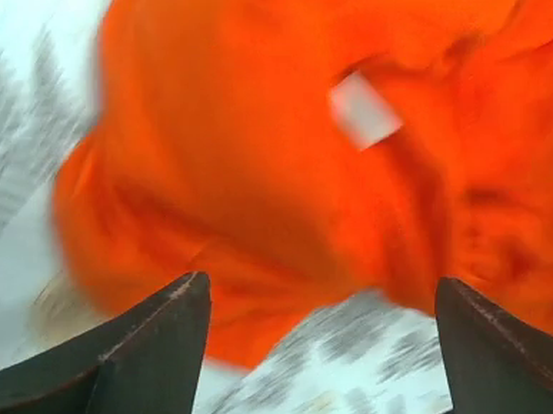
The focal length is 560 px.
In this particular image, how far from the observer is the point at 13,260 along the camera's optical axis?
0.211m

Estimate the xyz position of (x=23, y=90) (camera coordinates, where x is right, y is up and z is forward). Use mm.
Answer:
(-89, 41, 207)

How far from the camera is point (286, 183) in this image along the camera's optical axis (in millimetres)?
185

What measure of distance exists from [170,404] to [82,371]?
3.7cm

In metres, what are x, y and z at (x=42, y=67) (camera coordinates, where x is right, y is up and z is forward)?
(-0.083, 0.050, 0.209)

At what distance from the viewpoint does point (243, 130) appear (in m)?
0.181

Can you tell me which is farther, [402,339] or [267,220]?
[402,339]

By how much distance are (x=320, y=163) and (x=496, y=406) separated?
107mm

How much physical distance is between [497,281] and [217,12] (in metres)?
0.187

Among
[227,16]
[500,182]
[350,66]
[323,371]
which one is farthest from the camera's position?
[323,371]

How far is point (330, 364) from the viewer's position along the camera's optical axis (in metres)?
0.267

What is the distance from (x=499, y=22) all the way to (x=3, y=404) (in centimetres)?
21.4

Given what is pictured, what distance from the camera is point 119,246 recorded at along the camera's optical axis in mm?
203

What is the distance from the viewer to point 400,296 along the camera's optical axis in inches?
8.69

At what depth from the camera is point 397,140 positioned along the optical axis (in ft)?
0.668

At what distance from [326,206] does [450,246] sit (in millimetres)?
53

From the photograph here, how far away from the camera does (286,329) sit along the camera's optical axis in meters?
0.241

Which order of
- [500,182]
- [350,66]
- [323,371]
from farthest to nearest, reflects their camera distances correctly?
[323,371], [500,182], [350,66]

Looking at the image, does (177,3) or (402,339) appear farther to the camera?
(402,339)

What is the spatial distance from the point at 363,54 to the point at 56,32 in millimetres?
111

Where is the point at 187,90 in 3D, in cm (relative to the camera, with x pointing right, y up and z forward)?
(-2.8, 3.7, 18.3)

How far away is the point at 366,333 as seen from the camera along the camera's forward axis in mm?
273
